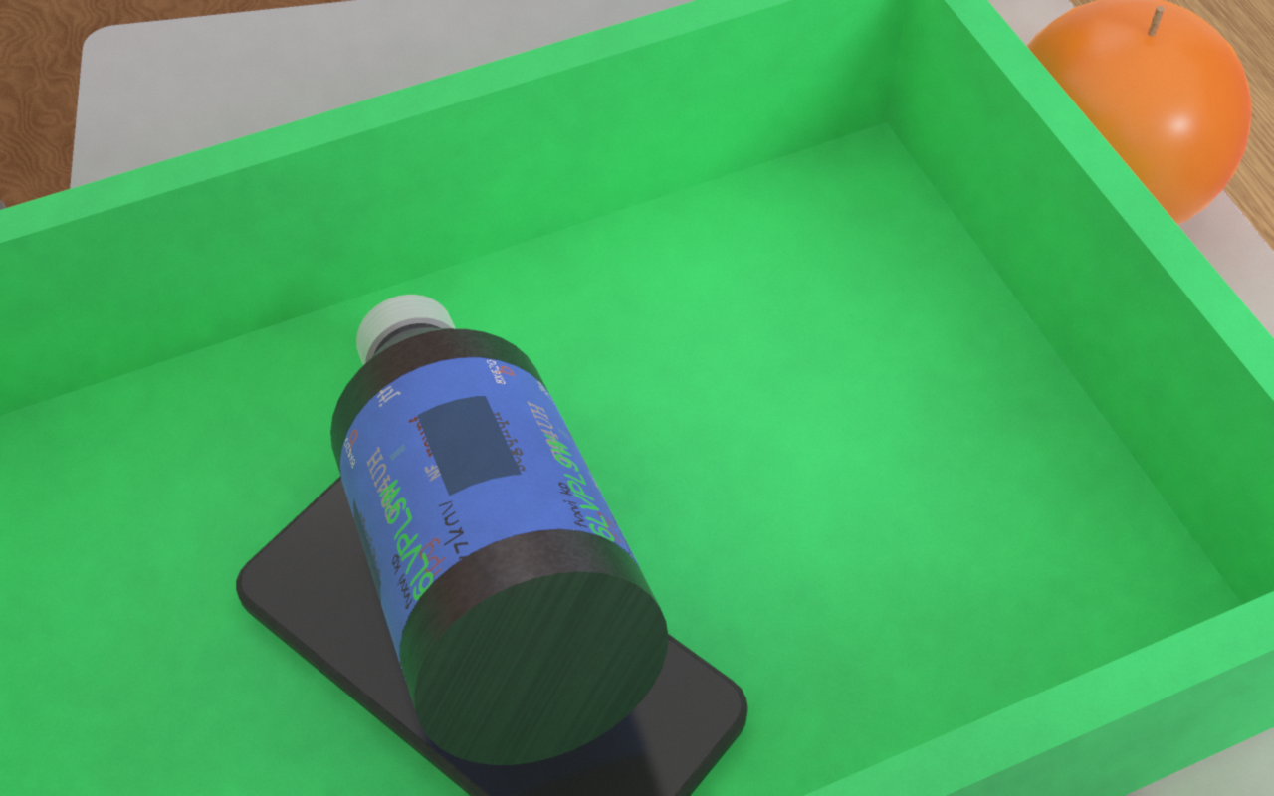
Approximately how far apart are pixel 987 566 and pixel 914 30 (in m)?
0.184

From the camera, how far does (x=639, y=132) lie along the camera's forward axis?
50.7 centimetres

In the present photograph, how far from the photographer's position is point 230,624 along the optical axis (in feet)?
1.456

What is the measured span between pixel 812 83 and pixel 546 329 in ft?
0.410

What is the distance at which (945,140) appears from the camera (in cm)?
51.9

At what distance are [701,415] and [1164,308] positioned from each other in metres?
0.142

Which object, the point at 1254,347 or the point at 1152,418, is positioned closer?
the point at 1254,347

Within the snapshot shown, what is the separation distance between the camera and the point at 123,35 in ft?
1.941

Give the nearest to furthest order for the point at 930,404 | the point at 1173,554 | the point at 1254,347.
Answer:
the point at 1254,347, the point at 1173,554, the point at 930,404

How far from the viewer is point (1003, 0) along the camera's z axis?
60.0cm

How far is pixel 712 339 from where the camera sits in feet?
1.645

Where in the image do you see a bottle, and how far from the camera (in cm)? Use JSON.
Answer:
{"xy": [489, 543], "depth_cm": 35.3}

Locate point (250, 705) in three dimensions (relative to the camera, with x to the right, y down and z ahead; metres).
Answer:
(-0.108, 0.086, 0.429)

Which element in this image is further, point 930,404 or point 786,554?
point 930,404

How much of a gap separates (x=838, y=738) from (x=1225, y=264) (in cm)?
22.5

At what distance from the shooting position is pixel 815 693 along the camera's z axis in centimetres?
43.0

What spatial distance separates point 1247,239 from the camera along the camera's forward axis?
52.9 cm

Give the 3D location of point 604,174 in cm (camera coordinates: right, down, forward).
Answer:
(-1.1, -7.5, 51.6)
